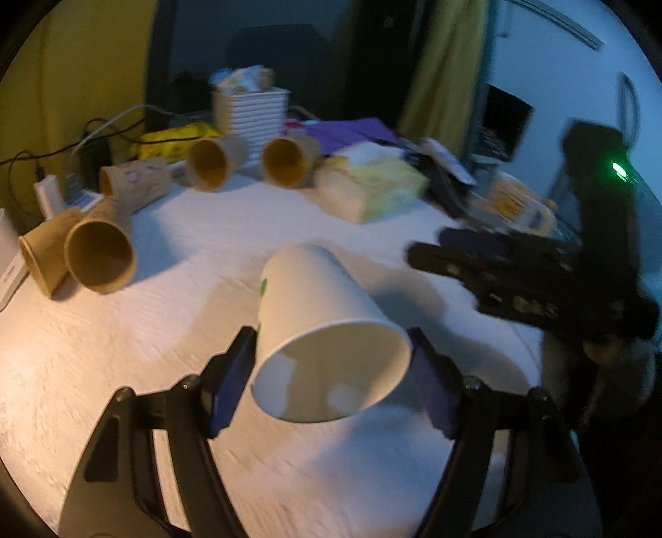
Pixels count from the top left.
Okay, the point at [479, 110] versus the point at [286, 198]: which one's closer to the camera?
point at [286, 198]

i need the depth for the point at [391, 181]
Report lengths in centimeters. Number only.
28.4

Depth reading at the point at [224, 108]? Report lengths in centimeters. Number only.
30.7

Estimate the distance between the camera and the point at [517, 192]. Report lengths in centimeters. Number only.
31.7

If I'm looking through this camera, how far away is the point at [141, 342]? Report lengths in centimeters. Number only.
14.7

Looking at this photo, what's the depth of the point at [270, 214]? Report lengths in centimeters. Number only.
28.1

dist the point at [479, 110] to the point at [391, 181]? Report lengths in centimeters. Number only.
91.7

